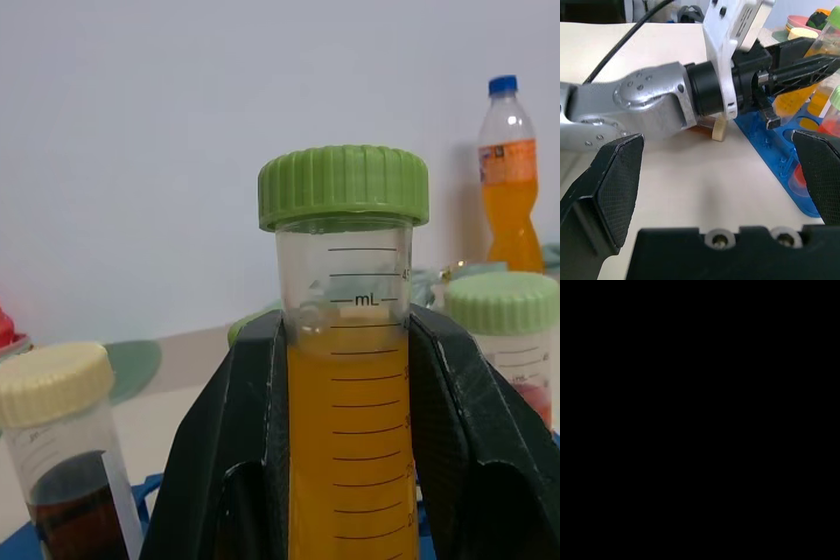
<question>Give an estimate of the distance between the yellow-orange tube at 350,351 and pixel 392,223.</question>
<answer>2.5 cm.</answer>
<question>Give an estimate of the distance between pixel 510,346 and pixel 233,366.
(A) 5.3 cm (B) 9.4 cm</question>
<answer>(B) 9.4 cm</answer>
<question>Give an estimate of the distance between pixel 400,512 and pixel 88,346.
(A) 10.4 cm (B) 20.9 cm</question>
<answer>(A) 10.4 cm</answer>
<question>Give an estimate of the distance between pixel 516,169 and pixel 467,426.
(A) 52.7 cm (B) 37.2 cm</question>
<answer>(A) 52.7 cm</answer>
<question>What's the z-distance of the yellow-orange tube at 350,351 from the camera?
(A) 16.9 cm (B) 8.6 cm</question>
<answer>(B) 8.6 cm</answer>
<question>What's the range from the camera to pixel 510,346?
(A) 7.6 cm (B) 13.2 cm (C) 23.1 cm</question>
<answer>(B) 13.2 cm</answer>
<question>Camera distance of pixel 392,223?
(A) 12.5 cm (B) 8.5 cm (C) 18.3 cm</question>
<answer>(B) 8.5 cm</answer>
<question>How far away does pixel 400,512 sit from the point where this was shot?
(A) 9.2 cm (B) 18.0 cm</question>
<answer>(A) 9.2 cm</answer>
